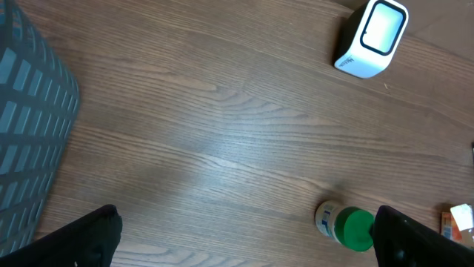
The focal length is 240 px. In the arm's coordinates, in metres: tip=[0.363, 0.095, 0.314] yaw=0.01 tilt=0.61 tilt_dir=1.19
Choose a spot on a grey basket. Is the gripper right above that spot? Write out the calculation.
Grey basket: at (38, 82)
Where the gripper would land: (188, 173)
Offset right in the picture ≈ -0.152 m
Offset up in the picture ≈ 0.095 m
Picture right, in the arm's axes = (cos(yaw), sin(yaw)) = (cos(0.01), sin(0.01)) = (1.000, 0.010)
Picture up, in the arm's axes = (-sin(yaw), cos(yaw)) = (-0.010, 1.000)
Move = offset right × picture right + offset up × picture up = -0.152 × (1.000, 0.010) + 0.095 × (-0.010, 1.000) = (-0.153, 0.093) m
Target = tip + move = (0.363, 0.095) + (-0.153, 0.093) = (0.210, 0.188) m
Length of the move = √((-0.153)² + 0.093²) = 0.179 m
Lined up (within 0.02 m)? 0.179 ≥ 0.02, so no
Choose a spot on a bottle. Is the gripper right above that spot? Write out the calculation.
Bottle: at (344, 222)
Where the gripper would land: (188, 173)
Offset right in the picture ≈ 0.235 m
Offset up in the picture ≈ -0.073 m
Picture right, in the arm's axes = (cos(yaw), sin(yaw)) = (cos(0.01), sin(0.01)) = (1.000, 0.010)
Picture up, in the arm's axes = (-sin(yaw), cos(yaw)) = (-0.010, 1.000)
Move = offset right × picture right + offset up × picture up = 0.235 × (1.000, 0.010) + (-0.073) × (-0.010, 1.000) = (0.236, -0.071) m
Target = tip + move = (0.363, 0.095) + (0.236, -0.071) = (0.599, 0.024) m
Length of the move = √(0.236² + (-0.071)²) = 0.246 m
Lined up (within 0.02 m)? 0.246 ≥ 0.02, so no
